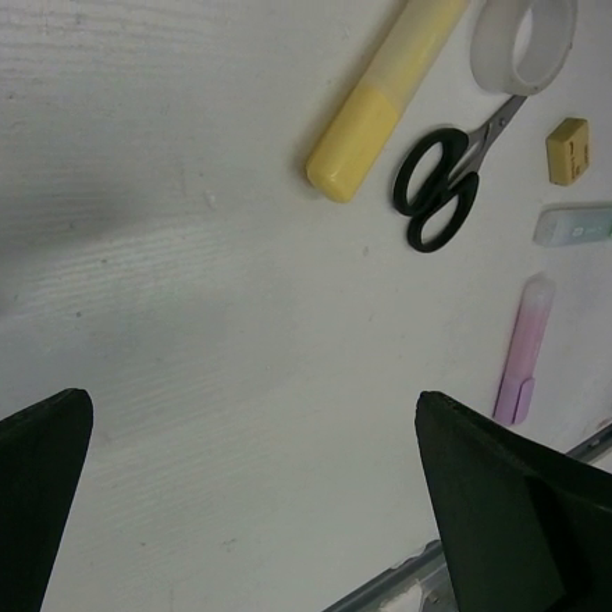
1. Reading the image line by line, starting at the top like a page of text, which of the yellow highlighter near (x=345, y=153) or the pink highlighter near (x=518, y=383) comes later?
the pink highlighter
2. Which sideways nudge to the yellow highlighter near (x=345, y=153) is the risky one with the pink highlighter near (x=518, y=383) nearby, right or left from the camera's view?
right
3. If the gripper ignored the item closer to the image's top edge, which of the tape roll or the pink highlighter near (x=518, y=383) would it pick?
the pink highlighter
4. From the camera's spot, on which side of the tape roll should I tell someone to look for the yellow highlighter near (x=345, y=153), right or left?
left
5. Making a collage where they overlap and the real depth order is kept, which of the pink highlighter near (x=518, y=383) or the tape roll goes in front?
the tape roll
